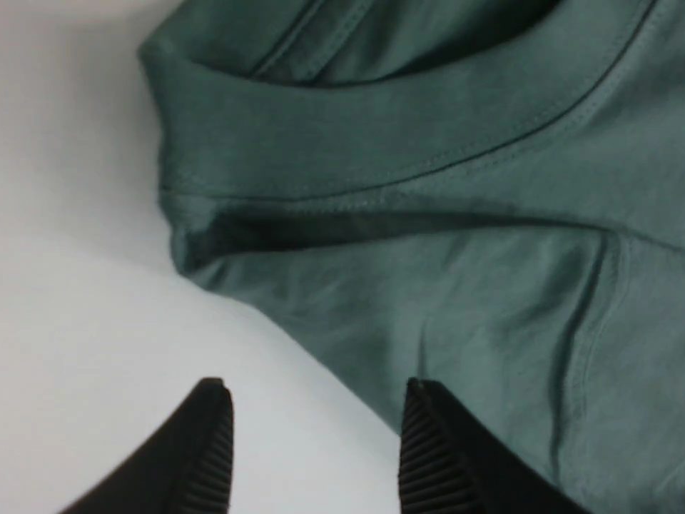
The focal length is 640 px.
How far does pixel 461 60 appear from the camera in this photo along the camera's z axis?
0.149 m

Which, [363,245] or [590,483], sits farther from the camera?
[590,483]

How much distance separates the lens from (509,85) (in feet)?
0.505

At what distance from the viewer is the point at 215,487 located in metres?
0.097

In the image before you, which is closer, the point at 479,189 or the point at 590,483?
the point at 479,189

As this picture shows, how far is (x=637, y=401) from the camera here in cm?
20.6

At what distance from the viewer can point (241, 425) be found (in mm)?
168

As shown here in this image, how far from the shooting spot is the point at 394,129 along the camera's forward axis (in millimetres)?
150

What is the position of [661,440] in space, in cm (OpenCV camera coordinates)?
(10.3, 5.9, 21.5)

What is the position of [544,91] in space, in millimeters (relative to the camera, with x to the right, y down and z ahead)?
(48, -39, 157)

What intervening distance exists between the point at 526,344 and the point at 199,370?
91 mm

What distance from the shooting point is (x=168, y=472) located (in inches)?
3.19

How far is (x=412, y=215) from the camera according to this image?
160 millimetres

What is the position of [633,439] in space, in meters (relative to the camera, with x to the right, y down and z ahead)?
(0.093, 0.058, 0.211)

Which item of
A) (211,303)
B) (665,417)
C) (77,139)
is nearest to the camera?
(77,139)

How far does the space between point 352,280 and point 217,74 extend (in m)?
0.058

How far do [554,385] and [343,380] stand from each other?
66mm

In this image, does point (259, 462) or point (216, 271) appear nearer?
point (216, 271)

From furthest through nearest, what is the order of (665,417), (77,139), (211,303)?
1. (665,417)
2. (211,303)
3. (77,139)

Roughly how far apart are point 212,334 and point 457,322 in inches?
2.58

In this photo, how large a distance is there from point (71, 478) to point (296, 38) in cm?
11.9

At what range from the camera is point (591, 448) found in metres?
0.207

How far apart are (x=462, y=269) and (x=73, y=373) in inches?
3.93
